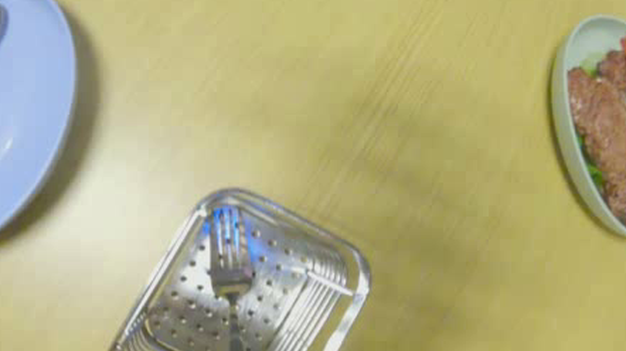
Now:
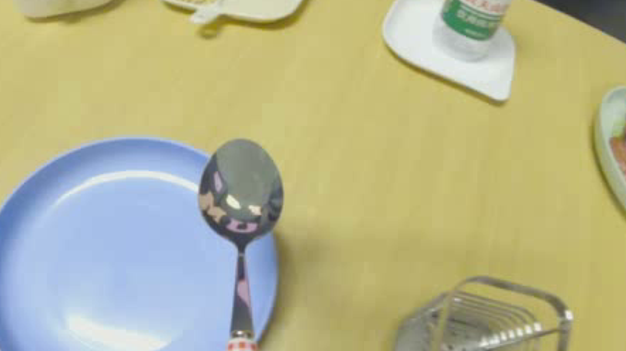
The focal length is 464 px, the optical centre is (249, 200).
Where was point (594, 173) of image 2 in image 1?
[539, 98]
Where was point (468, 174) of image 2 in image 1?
[361, 54]
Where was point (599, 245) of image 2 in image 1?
[511, 180]
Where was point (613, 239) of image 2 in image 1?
[533, 179]
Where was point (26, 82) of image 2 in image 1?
out of view
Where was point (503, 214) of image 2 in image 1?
[391, 110]
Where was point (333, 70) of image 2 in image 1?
out of view
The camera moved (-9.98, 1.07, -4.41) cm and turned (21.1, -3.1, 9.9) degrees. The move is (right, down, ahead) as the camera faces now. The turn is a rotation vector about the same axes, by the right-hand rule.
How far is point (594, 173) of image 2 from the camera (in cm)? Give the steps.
In image 1: (539, 98)
Lens distortion: too large to triangulate
Estimated depth: about 35.0 cm
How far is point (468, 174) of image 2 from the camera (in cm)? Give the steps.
In image 1: (361, 54)
Lens distortion: too large to triangulate
Estimated depth: about 35.1 cm
